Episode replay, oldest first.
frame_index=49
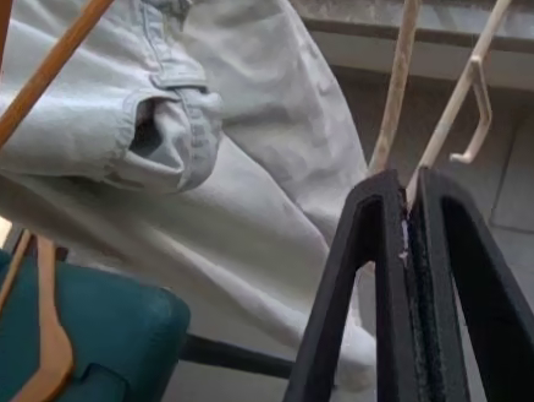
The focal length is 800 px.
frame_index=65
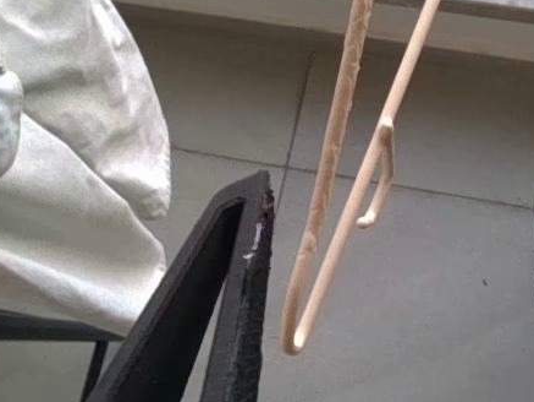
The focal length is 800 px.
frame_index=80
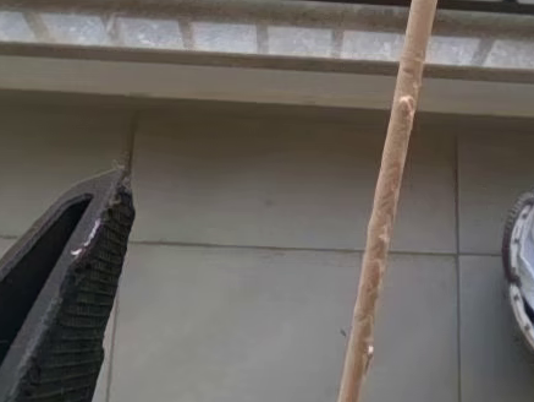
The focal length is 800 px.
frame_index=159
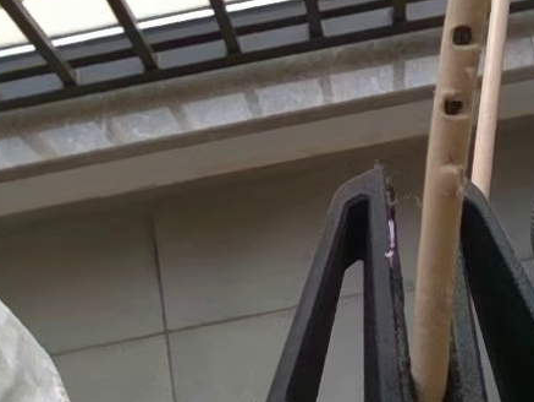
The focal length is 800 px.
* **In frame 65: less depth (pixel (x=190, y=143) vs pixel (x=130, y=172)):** Pixel (x=130, y=172)
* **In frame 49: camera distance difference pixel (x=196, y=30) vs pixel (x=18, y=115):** 350 mm
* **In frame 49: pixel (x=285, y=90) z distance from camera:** 827 mm
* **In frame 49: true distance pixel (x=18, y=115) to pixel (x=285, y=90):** 469 mm
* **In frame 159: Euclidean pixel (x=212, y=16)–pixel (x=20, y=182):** 429 mm
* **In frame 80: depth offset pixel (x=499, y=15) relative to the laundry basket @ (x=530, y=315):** 159 mm
